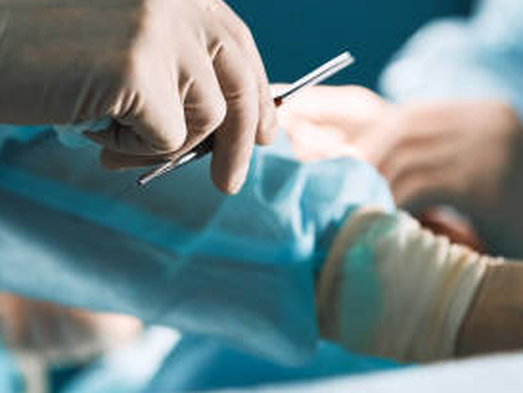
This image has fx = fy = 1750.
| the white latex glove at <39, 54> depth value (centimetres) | 76.9 |
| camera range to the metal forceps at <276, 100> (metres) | 0.871 |
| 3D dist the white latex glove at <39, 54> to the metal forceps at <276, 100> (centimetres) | 14.9 |
